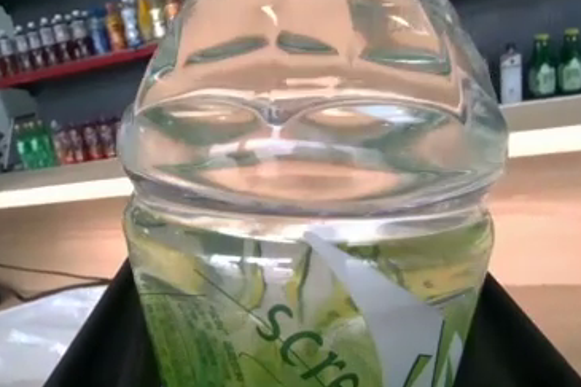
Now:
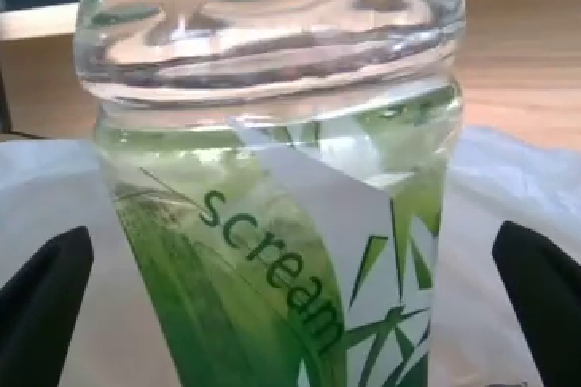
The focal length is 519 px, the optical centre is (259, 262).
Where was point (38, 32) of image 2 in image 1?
[7, 203]
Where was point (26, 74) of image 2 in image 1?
[11, 218]
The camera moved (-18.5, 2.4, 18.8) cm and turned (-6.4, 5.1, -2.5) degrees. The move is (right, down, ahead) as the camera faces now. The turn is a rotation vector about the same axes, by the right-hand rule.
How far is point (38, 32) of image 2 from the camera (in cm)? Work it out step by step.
In image 1: (7, 203)
Lens distortion: small
Without the rotation = (7, 203) rotated by (6.4, -5.1, 2.5) degrees = (-55, 126)
Parallax in y = 126 - 32 = 94 px
Pixels from centre = 126 - 262 = -136 px
Depth = (focal length · move down - pixels from centre · move ahead) / parallax = (519 · 2.4 - (-136) · 18.8) / 94 = (1245.6 - (-2556.8)) / 94 = 3802.4 / 94 = 40.5 cm
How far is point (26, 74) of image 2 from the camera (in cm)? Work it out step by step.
In image 1: (11, 218)
Lens distortion: small
Without the rotation = (11, 218) rotated by (6.4, -5.1, 2.5) degrees = (-50, 142)
Parallax in x = -50 - 26 = -76 px
Pixels from centre = -50 - 259 = -309 px
Depth = (focal length · move right - pixels from centre · move ahead) / parallax = (519 · (-18.5) - (-309) · 18.8) / (-76) = (-9601.5 - (-5809.2)) / (-76) = -3792.3 / (-76) = 49.9 cm
